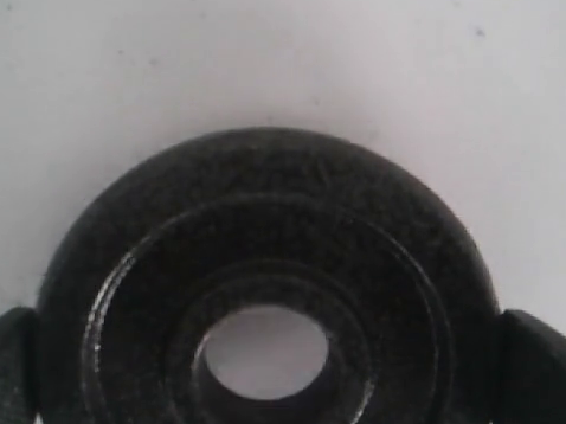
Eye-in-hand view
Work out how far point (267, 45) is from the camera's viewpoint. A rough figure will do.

About 0.12 m from the camera.

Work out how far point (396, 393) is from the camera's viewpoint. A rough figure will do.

About 0.10 m from the camera.

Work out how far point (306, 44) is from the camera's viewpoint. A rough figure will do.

About 0.12 m from the camera.

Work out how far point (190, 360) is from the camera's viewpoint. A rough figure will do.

About 0.11 m from the camera.

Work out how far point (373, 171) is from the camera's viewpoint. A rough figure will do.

About 0.10 m from the camera.

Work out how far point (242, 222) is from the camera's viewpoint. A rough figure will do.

About 0.10 m from the camera.

